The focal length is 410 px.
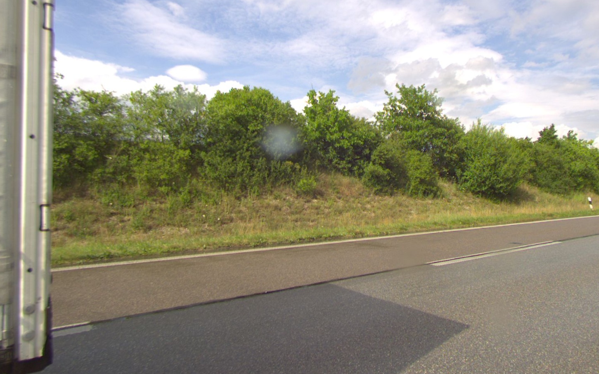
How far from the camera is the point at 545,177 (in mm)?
36447

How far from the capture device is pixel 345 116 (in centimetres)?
2254

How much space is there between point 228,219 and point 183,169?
10.9 feet

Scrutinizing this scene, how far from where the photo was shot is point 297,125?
2128cm

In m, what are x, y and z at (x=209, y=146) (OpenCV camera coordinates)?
(-4.05, -1.77, 18.86)

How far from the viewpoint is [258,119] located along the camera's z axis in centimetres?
1983

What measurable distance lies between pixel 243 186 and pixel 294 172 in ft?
10.7

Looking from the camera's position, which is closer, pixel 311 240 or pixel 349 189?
pixel 311 240

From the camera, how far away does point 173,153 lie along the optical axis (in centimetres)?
1667

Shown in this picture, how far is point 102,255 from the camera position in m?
8.48

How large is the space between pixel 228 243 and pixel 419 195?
17.5 m

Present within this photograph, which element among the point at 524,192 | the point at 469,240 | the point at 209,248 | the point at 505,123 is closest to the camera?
the point at 209,248

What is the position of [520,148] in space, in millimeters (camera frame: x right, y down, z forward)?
(17102, -2904, 30705)

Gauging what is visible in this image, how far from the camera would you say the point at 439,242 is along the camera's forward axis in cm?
1095

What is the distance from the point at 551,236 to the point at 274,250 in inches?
340

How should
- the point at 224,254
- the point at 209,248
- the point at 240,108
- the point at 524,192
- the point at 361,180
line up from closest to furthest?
the point at 224,254
the point at 209,248
the point at 240,108
the point at 361,180
the point at 524,192

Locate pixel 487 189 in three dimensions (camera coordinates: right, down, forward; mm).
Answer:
(13713, 200, 29046)

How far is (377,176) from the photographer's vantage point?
936 inches

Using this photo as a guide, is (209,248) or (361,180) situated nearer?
(209,248)

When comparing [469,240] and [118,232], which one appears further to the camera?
[118,232]

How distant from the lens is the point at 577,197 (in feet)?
120

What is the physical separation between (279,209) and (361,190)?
6119mm

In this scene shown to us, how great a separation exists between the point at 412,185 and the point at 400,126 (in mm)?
6784
